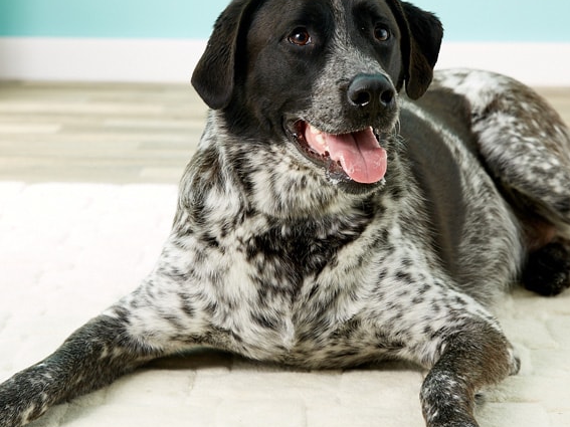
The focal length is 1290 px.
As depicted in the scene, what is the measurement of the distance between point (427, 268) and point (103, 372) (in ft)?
1.86

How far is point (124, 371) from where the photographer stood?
2143 millimetres

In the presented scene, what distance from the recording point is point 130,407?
6.62ft

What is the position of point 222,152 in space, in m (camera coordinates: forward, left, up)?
(2.13, 0.10, 0.10)

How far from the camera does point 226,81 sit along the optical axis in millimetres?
2066

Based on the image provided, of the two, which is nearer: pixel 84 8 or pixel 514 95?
pixel 514 95

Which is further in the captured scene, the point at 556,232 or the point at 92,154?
the point at 92,154

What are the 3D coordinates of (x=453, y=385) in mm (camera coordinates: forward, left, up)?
(1912, -251, -255)

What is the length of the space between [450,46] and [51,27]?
1.54 meters

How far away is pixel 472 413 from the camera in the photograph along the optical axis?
1.88 meters

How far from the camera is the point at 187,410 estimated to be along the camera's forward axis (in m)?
2.00

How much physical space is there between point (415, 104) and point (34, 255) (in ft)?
2.92

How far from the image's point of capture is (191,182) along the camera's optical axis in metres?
2.18

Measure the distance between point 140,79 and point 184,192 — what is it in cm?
286

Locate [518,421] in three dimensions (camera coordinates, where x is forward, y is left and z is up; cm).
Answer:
(196, -35, -32)

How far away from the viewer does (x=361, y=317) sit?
2088 mm

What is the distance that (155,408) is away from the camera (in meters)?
2.01

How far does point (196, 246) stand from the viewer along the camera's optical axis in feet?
6.97

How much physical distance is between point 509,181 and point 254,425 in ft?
3.36

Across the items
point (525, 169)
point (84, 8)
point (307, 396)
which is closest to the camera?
point (307, 396)

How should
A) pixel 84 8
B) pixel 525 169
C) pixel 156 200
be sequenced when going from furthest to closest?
pixel 84 8
pixel 156 200
pixel 525 169

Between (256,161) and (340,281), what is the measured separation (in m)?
0.24
